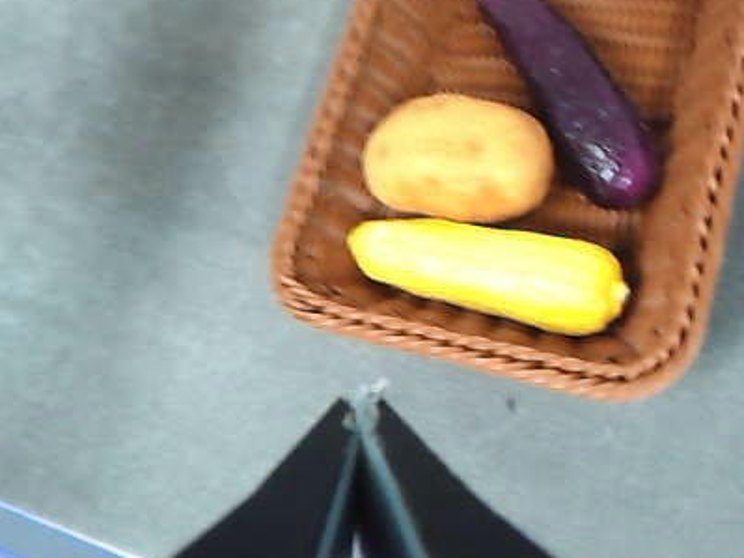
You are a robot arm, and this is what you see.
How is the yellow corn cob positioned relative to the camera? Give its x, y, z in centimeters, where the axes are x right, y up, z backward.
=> [8.3, -1.4, -36.3]
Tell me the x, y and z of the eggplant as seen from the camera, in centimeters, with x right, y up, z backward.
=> [10.6, 4.5, -37.8]
